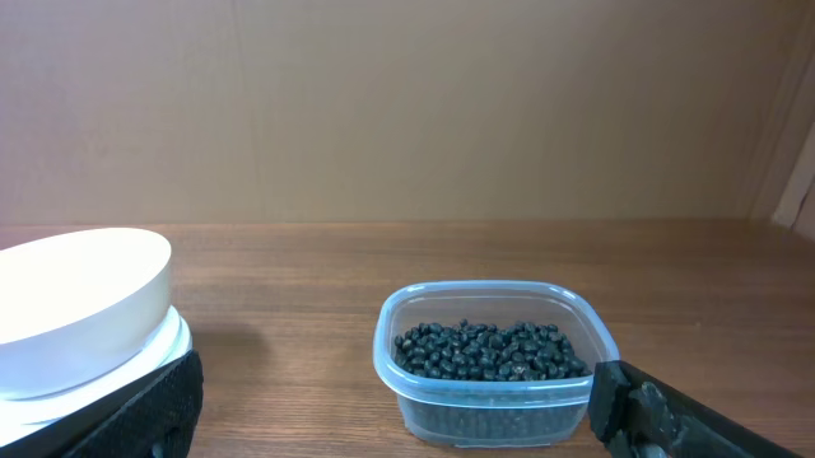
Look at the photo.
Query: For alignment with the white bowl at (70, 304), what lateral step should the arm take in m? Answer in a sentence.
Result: The lateral move that lines the hand up with the white bowl at (70, 304) is 0.305 m left.
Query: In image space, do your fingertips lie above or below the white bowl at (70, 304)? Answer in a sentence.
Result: The fingertips appear below the white bowl at (70, 304) in the photo.
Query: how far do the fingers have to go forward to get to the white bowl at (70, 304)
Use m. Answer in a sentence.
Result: Along the gripper's pointing direction, the white bowl at (70, 304) lies ahead of the fingertips by 0.236 m.
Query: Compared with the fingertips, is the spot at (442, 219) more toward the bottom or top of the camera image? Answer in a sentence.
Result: The spot at (442, 219) is nearer the top of the camera image than the fingertips.
